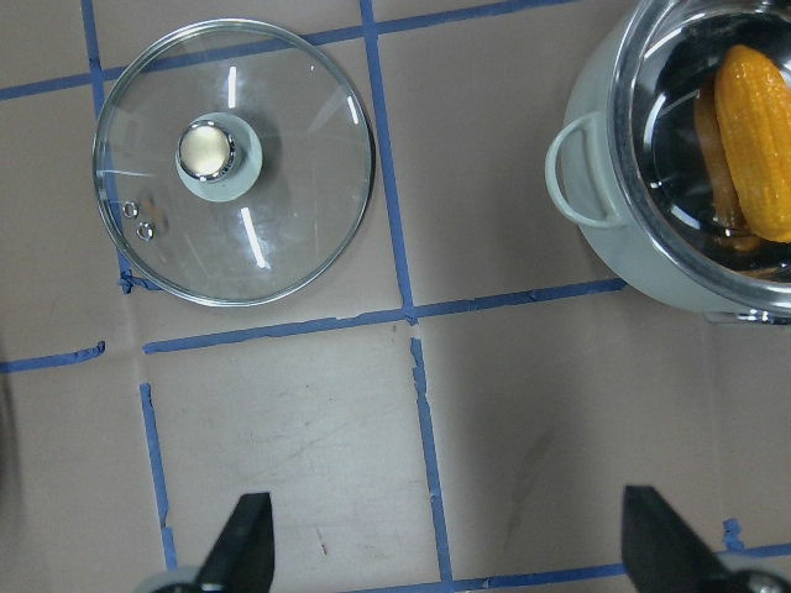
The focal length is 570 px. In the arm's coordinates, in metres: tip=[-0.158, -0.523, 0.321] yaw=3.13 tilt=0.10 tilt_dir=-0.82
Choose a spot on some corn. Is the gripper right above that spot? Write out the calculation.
Corn: at (750, 89)
Spot straight below the gripper: (439, 352)
Gap right in the image ~ 0.207 m
Gap up in the image ~ 0.185 m
Image right, in the arm's axes = (cos(yaw), sin(yaw)) = (cos(3.13), sin(3.13)) = (-1.000, 0.012)
Image up, in the arm's axes = (-sin(yaw), cos(yaw)) = (-0.012, -1.000)
Move = gap right * image right + gap up * image up = 0.207 * (-1.000, 0.012) + 0.185 * (-0.012, -1.000) = (-0.209, -0.183) m
Target = tip + move = (-0.158, -0.523) + (-0.209, -0.183) = (-0.367, -0.706) m
Distance to move = sqrt((-0.209)**2 + (-0.183)**2) = 0.278 m
Lined up (within 0.02 m)? 0.278 >= 0.02, so no
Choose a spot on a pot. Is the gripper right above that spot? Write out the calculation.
Pot: at (635, 192)
Spot straight below the gripper: (439, 352)
Gap right in the image ~ 0.116 m
Gap up in the image ~ 0.112 m
Image right, in the arm's axes = (cos(yaw), sin(yaw)) = (cos(3.13), sin(3.13)) = (-1.000, 0.012)
Image up, in the arm's axes = (-sin(yaw), cos(yaw)) = (-0.012, -1.000)
Move = gap right * image right + gap up * image up = 0.116 * (-1.000, 0.012) + 0.112 * (-0.012, -1.000) = (-0.117, -0.111) m
Target = tip + move = (-0.158, -0.523) + (-0.117, -0.111) = (-0.275, -0.634) m
Distance to move = sqrt((-0.117)**2 + (-0.111)**2) = 0.161 m
Lined up (within 0.02 m)? 0.161 >= 0.02, so no
